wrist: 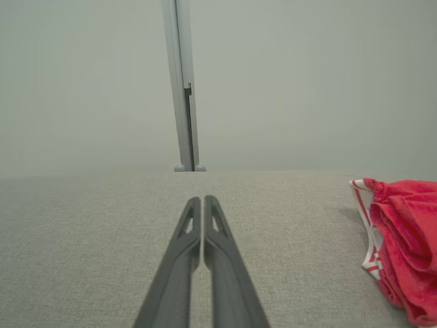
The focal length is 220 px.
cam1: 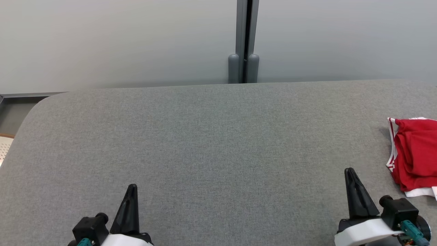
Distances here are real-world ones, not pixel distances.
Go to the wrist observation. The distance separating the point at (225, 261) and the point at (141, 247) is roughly nineteen centimetres.
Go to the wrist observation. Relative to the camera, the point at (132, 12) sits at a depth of sixty centimetres.
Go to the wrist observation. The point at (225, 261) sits seven centimetres from the camera.
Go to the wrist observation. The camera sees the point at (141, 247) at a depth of twenty-three centimetres.
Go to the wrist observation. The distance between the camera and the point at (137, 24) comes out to sixty-one centimetres.
